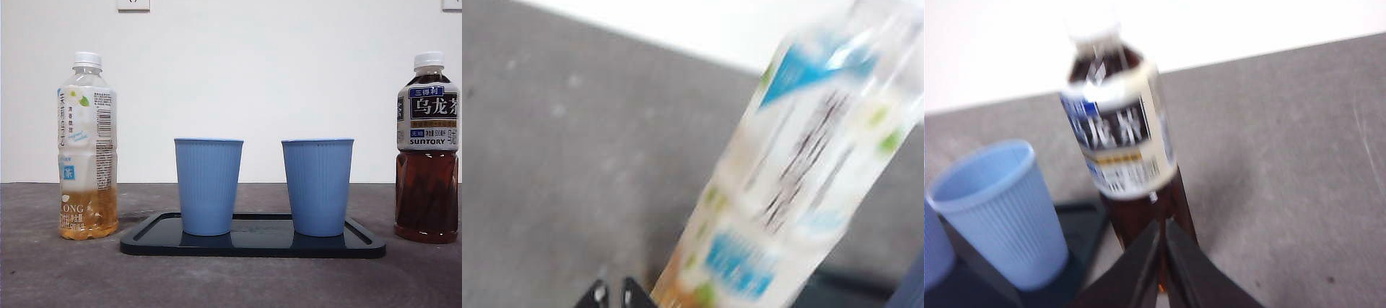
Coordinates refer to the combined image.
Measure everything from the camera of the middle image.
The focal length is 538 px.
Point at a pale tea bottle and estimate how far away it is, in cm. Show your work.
Pixel: (797, 178)
Endpoints: (746, 110), (868, 190)
Span in pixels = √((868 - 746)² + (190 - 110)²) = 146 px
True span ≈ 5.8 cm
Depth = focal length × true span / span in pixels = 538 × 5.8 / 146 = 21.4 cm
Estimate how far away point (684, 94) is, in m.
0.617
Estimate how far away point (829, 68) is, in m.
0.199
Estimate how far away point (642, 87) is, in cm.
59.8
